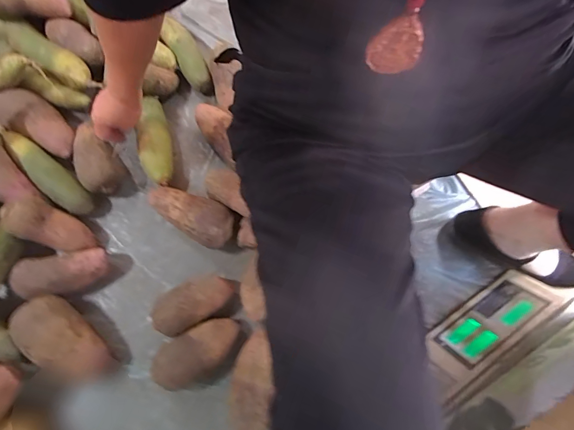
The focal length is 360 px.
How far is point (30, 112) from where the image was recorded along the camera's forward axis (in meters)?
0.654

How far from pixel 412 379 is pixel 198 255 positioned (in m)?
0.490

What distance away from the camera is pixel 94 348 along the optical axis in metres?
0.569

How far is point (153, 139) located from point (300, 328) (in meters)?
0.522

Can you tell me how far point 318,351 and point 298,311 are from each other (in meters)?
0.033

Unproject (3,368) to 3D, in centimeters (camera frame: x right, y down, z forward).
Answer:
(-41.5, 22.5, 51.1)

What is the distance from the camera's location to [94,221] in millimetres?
662

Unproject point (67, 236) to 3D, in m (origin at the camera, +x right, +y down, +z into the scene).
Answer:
(-0.378, 0.037, 0.604)

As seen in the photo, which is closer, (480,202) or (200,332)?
(200,332)

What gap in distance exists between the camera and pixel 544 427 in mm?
317

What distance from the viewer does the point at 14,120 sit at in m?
0.653

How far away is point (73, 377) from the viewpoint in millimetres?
539

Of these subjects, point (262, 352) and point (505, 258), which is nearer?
point (262, 352)

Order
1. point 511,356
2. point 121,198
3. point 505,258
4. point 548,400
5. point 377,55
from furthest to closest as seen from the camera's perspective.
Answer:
1. point 121,198
2. point 505,258
3. point 511,356
4. point 548,400
5. point 377,55

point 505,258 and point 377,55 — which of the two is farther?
point 505,258

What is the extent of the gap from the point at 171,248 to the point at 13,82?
0.433 metres

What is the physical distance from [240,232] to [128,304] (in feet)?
0.784

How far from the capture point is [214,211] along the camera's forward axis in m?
0.596

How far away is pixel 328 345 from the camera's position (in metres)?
0.262

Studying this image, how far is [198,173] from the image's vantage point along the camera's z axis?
2.331ft

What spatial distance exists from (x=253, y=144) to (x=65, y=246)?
0.439m

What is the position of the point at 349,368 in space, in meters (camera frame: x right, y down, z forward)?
(0.043, 0.107, 0.250)

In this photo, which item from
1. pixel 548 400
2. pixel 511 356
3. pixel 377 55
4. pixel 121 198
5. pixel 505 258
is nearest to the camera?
pixel 377 55
